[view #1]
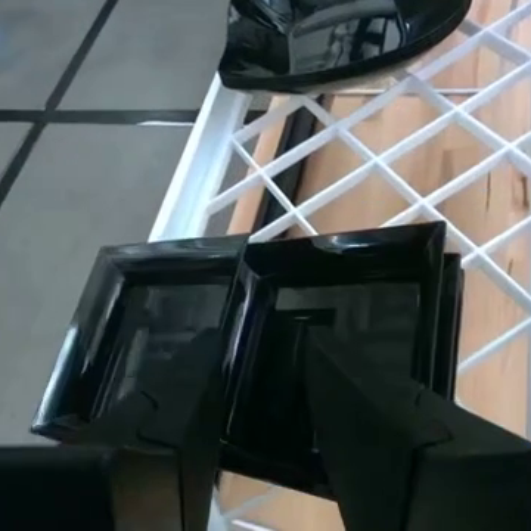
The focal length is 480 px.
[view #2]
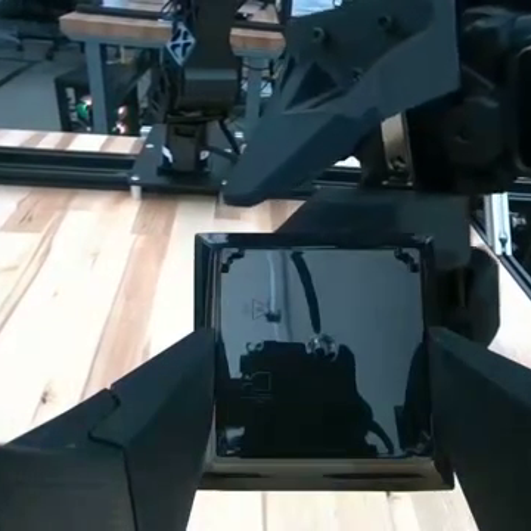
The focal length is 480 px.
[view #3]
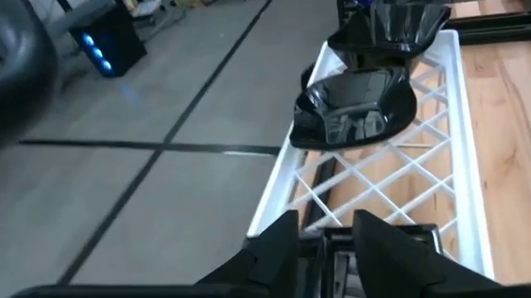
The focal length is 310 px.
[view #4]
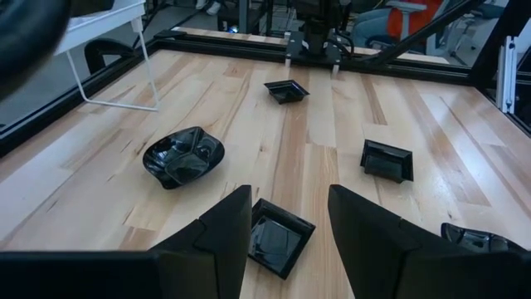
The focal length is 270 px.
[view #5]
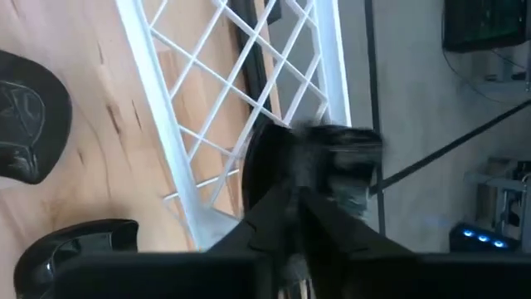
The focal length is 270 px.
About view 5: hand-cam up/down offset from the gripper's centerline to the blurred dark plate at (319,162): Up by 0.014 m.
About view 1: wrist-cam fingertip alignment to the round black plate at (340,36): Right by 0.033 m and up by 0.077 m.
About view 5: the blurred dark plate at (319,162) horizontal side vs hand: Right.
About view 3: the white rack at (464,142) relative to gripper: Right by 0.107 m, up by 0.002 m and forward by 0.116 m.
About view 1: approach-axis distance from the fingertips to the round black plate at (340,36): 0.100 m.
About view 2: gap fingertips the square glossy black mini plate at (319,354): 0.008 m.
